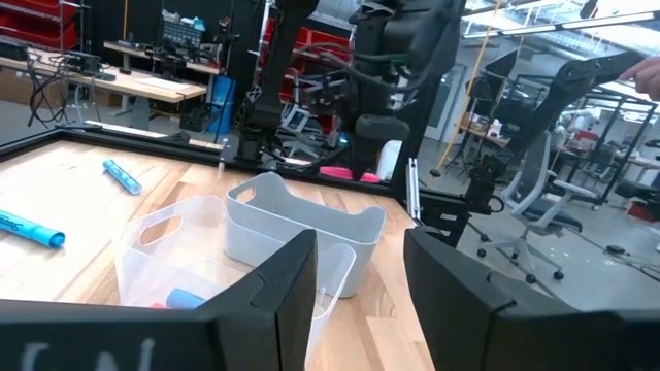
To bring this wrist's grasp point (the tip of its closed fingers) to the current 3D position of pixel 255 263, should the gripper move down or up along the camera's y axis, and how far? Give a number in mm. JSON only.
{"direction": "down", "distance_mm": 70}

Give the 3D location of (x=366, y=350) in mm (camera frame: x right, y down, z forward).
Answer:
(34, 162, 332)

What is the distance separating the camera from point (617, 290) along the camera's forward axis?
278.8 centimetres

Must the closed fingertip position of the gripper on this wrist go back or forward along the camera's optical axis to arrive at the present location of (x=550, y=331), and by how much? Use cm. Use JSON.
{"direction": "back", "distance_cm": 6.4}

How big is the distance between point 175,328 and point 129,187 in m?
0.57

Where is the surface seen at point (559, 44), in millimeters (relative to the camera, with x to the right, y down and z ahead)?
(2970, -1886, 4325)

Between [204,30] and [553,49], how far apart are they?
4.46 metres

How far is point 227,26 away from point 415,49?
14.055 feet

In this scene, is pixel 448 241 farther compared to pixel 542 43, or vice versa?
pixel 542 43

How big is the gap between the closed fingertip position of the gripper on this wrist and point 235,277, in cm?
31.7

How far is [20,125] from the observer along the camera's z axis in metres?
2.78

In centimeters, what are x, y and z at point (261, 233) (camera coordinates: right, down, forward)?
(-8.3, 5.2, 38.8)

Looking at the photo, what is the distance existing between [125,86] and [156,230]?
5.301 ft

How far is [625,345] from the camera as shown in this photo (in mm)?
37

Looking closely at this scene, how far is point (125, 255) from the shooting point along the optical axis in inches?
10.87

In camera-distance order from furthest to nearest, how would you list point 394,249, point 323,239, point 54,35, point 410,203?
point 54,35 > point 410,203 > point 394,249 > point 323,239

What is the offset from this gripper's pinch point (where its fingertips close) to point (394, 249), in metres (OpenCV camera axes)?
(0.093, 0.083, 0.446)

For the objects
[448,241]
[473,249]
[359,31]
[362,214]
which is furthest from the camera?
[473,249]

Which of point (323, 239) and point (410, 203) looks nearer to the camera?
point (323, 239)

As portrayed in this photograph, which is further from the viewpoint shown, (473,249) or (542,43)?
(542,43)

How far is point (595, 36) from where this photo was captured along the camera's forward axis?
13.811 feet

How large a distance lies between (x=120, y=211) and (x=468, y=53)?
5041 millimetres

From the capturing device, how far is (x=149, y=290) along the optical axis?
28.9 cm

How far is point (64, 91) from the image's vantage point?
1.75m

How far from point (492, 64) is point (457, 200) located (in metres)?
4.38

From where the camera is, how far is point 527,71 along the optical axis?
4.47m

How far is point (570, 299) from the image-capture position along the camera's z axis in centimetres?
240.6
